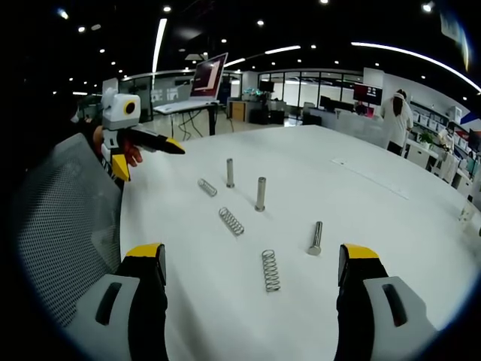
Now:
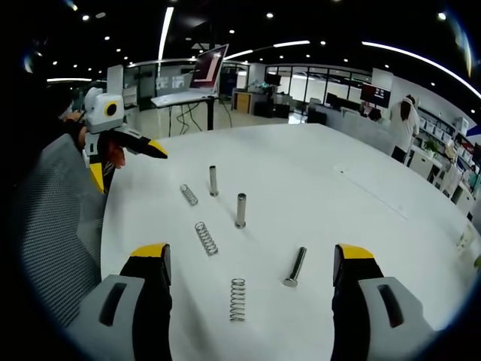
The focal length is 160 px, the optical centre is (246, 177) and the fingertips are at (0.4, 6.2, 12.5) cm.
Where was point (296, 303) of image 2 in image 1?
[321, 269]
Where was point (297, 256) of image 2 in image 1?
[315, 229]
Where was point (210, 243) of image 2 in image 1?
[236, 224]
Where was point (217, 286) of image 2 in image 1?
[247, 261]
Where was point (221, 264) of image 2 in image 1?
[248, 241]
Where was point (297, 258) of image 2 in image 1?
[316, 230]
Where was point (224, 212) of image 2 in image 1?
[243, 199]
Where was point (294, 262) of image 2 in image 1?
[314, 234]
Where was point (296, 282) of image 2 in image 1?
[319, 249]
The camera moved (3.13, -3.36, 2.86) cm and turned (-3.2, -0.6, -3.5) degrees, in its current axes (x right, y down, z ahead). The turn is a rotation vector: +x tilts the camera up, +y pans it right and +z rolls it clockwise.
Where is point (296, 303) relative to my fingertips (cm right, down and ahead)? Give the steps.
Same point in image 1: (321, 269)
Lens distortion: too large to triangulate
Estimated depth ≈ 13.3 cm
Right of the camera ≈ 5.6 cm
Down from the camera ≈ 14.3 cm
Offset = (right, down, depth) - fingertips = (5.6, 14.3, 13.3) - (0.4, 6.2, 12.5) = (5.2, 8.1, 0.8) cm
Would the fingertips close on that exact spot? no
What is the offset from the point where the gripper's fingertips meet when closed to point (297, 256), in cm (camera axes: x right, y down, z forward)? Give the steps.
Same point in image 1: (315, 229)
Lens distortion: too large to triangulate
Estimated depth ≈ 18.4 cm
Right of the camera ≈ 6.7 cm
Down from the camera ≈ 10.4 cm
Offset = (right, down, depth) - fingertips = (6.7, 10.4, 18.4) - (0.4, 6.2, 12.5) = (6.3, 4.2, 5.9) cm
Would the fingertips close on that exact spot? no
